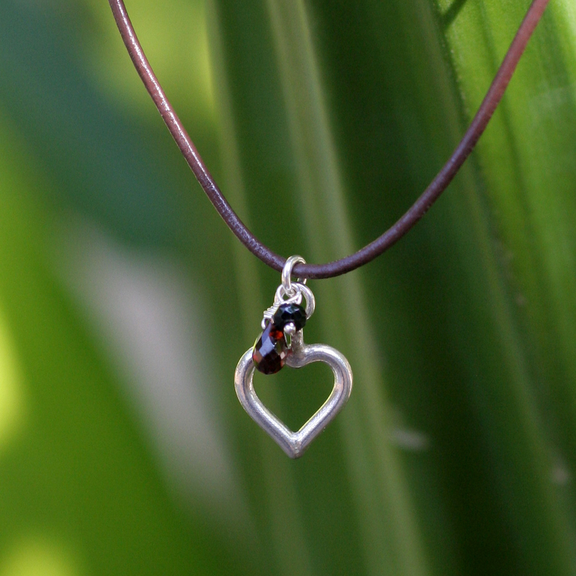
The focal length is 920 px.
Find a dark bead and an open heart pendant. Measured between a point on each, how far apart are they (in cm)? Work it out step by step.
Dark bead: pixel (270, 350), depth ≈ 12.0 cm
Open heart pendant: pixel (293, 355), depth ≈ 12.5 cm
Offset in the image plane ≈ 0.3 cm
Depth offset = 12.5 - 12.0 = 0.5 cm
Straight-line distance = √(offset in the image plane² + depth offset²) = √(0.3² + 0.5²) = 0.6 cm
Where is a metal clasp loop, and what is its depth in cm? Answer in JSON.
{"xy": [288, 275], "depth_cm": 12.3}
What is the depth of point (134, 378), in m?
0.16
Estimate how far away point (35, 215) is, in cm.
16.0
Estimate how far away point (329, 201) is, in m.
0.16
